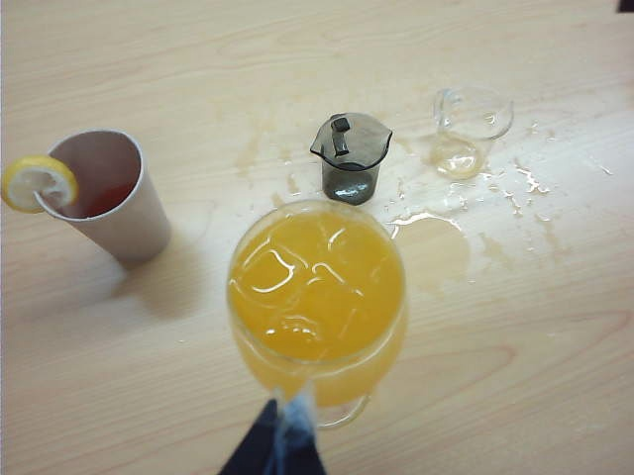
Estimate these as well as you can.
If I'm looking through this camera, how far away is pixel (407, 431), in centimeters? about 32.0 cm
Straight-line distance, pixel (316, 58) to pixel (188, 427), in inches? about 15.0 in
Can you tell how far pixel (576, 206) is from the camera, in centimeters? about 40.4 cm
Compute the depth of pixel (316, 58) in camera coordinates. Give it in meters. about 0.488 m
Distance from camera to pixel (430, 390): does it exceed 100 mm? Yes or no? yes
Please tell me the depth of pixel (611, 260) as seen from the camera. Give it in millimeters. about 381 mm
